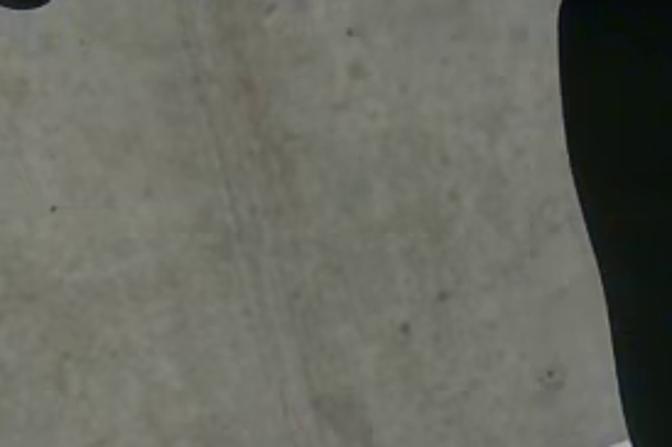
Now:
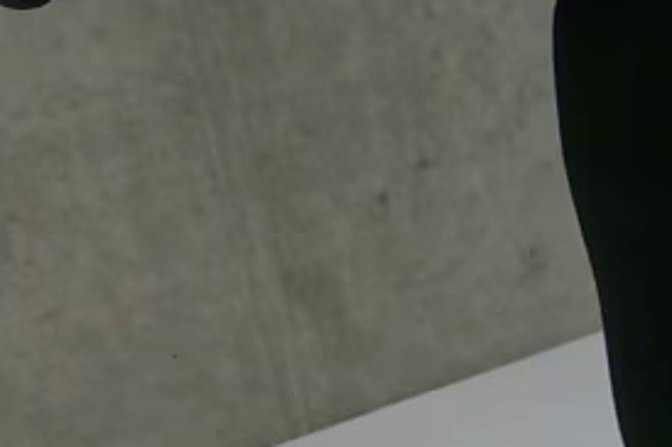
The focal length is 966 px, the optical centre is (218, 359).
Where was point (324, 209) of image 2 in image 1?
[352, 340]
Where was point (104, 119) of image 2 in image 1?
[149, 267]
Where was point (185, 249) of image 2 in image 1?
[223, 380]
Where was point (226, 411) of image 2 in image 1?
out of view
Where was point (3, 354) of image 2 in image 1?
out of view
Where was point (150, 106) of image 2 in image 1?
[191, 254]
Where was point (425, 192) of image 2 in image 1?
[446, 321]
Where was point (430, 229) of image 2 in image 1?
[451, 355]
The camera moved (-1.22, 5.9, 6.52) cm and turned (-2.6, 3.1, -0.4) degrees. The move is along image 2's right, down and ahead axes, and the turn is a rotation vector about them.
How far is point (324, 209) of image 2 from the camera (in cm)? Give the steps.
In image 1: (352, 340)
Lens distortion: small
Corrected for the turn = (352, 340) rotated by (2.6, -3.1, 0.4) degrees = (300, 297)
Shift in y = 297 - 209 = 88 px
Pixels from centre = 297 - 359 = -62 px
Depth = (focal length · move down - pixels from centre · move ahead) / shift = (966 · 5.9 - (-62) · 6.52) / 88 = (5699.4 - (-404.24)) / 88 = 6103.64 / 88 = 69.4 cm
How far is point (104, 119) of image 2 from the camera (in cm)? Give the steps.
In image 1: (149, 267)
Lens distortion: small
Corrected for the turn = (149, 267) rotated by (2.6, -3.1, 0.4) degrees = (96, 221)
Shift in y = 221 - 119 = 102 px
Pixels from centre = 221 - 359 = -138 px
Depth = (focal length · move down - pixels from centre · move ahead) / shift = (966 · 5.9 - (-138) · 6.52) / 102 = (5699.4 - (-899.76)) / 102 = 6599.16 / 102 = 64.7 cm
